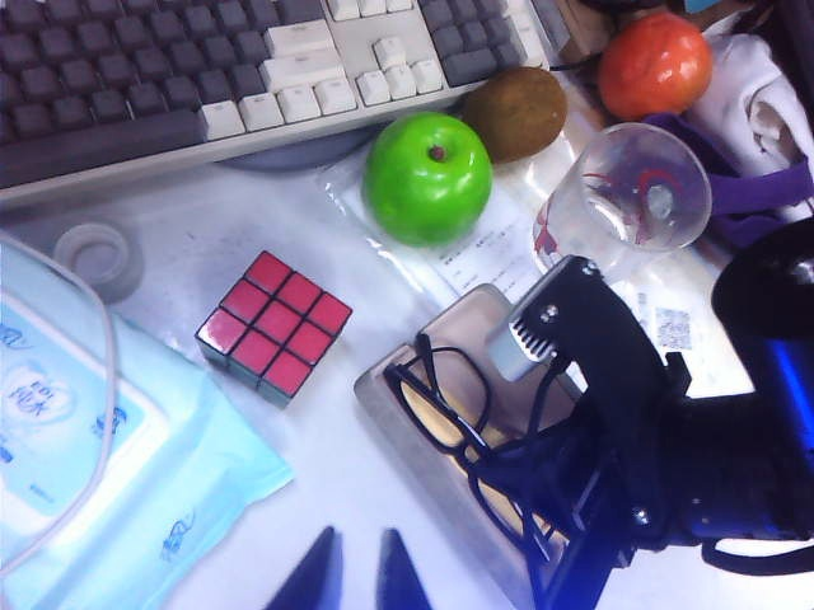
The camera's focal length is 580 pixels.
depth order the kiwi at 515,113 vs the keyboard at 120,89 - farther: kiwi
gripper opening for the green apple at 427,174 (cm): 7.5
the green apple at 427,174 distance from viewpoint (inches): 12.9
